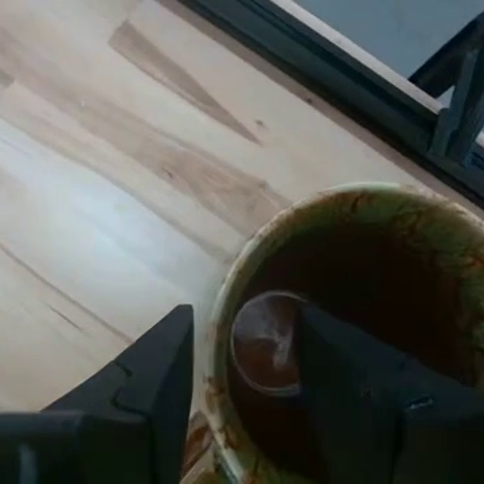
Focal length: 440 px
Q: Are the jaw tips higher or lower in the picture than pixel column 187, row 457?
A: Higher.
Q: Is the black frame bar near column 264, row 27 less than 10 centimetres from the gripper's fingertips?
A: No.
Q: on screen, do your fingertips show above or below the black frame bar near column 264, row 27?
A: Below.
